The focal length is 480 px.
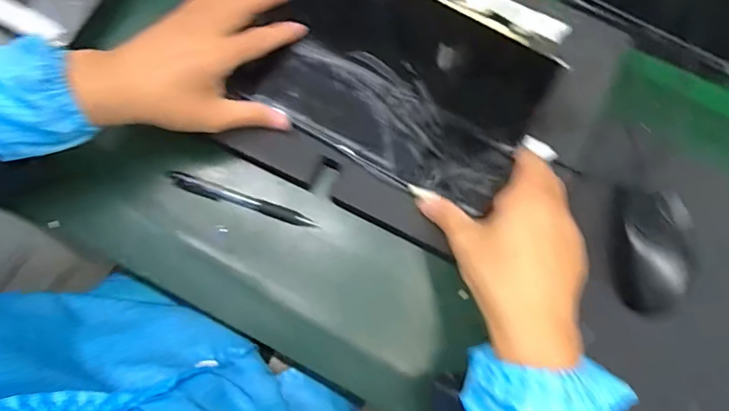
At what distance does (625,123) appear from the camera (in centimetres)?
43.7

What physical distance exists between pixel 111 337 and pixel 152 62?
0.801ft

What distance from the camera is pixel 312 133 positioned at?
16.16 inches

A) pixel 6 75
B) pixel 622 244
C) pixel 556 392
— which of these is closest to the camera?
pixel 556 392

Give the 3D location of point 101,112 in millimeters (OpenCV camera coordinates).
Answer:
(-196, -70, 355)

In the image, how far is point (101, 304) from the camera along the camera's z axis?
1.520 feet

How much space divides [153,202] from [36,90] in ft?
0.430

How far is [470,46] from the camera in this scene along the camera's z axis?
687 mm

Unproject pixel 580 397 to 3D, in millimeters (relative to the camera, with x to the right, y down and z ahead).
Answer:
(130, 115, 285)

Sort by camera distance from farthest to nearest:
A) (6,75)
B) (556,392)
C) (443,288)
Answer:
(443,288) → (6,75) → (556,392)

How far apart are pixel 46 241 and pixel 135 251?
44.5cm

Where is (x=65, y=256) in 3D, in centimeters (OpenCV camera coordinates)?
(-47.5, 8.1, 75.4)

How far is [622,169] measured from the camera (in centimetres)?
43.1

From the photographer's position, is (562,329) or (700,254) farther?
(700,254)

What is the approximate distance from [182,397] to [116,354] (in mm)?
81

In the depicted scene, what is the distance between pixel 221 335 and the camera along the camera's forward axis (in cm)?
47.8

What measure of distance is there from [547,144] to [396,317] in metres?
0.297

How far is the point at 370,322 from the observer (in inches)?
23.91

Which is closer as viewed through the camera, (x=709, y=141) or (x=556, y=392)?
(x=556, y=392)

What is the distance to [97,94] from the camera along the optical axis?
0.351 m

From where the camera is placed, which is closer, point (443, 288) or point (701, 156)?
point (701, 156)

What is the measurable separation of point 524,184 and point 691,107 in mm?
233

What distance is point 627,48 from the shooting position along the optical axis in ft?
1.467
